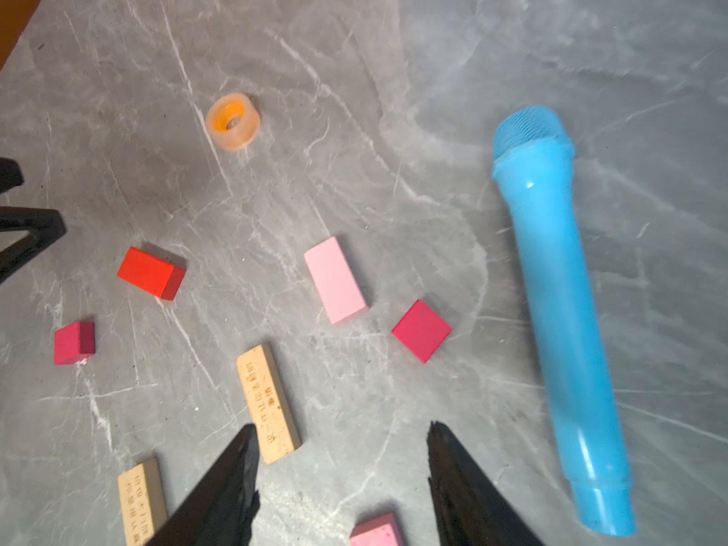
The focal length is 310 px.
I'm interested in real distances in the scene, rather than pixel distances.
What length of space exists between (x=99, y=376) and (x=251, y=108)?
10.98 inches

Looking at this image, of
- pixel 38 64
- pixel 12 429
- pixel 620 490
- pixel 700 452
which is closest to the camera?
pixel 620 490

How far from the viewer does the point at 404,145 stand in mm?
270

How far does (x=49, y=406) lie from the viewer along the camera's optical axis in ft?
0.899

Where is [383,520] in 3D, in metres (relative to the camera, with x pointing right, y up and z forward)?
(0.012, -0.148, 0.201)

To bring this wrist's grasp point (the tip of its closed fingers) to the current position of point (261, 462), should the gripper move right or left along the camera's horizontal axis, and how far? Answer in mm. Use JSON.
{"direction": "left", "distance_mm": 71}

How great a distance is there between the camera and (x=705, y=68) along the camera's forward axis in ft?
0.782

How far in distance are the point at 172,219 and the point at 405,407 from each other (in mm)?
275

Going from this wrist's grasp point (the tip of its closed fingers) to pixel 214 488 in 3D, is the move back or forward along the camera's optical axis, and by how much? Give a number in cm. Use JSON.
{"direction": "back", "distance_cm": 2.8}

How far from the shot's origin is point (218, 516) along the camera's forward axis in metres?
0.064

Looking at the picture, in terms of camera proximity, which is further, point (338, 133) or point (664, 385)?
point (338, 133)

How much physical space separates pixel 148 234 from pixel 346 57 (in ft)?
0.868

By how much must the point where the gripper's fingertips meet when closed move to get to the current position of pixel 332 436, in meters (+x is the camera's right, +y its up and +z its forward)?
(-0.017, -0.063, 0.129)

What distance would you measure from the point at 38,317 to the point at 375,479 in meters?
0.373

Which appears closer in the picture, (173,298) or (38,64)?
(173,298)

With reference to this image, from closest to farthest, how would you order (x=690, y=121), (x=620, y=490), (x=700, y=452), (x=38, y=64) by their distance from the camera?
(x=620, y=490), (x=700, y=452), (x=690, y=121), (x=38, y=64)

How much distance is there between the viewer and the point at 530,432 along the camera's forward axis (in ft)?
0.668

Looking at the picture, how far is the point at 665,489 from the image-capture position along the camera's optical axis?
0.610ft

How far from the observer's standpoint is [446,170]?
257mm

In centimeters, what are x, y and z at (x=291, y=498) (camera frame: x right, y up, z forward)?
(-5.3, -15.1, 22.0)

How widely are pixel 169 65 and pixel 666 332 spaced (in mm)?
532

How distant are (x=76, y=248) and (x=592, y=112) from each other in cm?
50.5

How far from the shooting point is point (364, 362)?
0.763ft

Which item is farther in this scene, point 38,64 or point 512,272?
point 38,64

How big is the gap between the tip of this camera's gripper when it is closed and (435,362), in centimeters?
14.1

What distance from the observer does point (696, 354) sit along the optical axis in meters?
0.198

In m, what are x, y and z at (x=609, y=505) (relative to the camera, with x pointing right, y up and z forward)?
(0.124, -0.110, 0.167)
